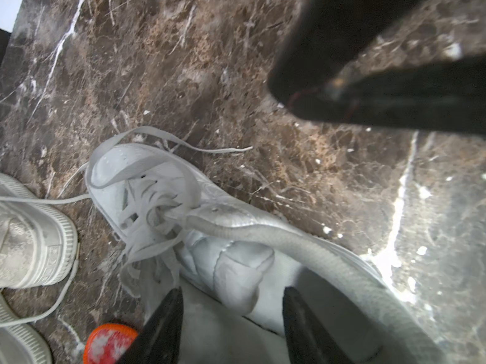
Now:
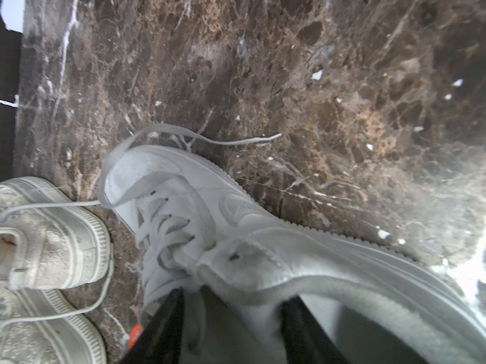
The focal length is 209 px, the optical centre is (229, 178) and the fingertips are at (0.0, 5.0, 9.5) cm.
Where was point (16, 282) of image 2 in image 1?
out of view
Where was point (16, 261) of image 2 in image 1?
out of view
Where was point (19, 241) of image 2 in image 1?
out of view
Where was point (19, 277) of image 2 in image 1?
out of view
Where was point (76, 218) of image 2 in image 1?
[43, 214]
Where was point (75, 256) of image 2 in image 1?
[39, 251]
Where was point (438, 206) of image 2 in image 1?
[364, 208]
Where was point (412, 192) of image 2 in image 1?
[347, 197]
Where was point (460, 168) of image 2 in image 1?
[377, 180]
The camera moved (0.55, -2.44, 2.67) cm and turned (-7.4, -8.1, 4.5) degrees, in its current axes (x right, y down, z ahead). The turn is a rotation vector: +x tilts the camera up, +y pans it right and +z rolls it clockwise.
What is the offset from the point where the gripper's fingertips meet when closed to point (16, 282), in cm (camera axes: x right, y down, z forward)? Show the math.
In image 1: out of view, so can't triangulate
Estimated depth ≈ 19.9 cm
Right of the camera ≈ -20.4 cm
Down from the camera ≈ 9.3 cm
Offset = (right, down, depth) - fingertips = (-20.4, 9.3, 19.9) - (0.0, 5.0, 9.5) = (-20.4, 4.3, 10.4) cm
Between the fingers? no
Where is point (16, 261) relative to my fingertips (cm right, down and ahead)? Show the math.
In image 1: out of view, so can't triangulate
Estimated depth ≈ 20.2 cm
Right of the camera ≈ -20.7 cm
Down from the camera ≈ 7.6 cm
Offset = (right, down, depth) - fingertips = (-20.7, 7.6, 20.2) - (0.0, 5.0, 9.5) = (-20.7, 2.6, 10.7) cm
Between the fingers? no
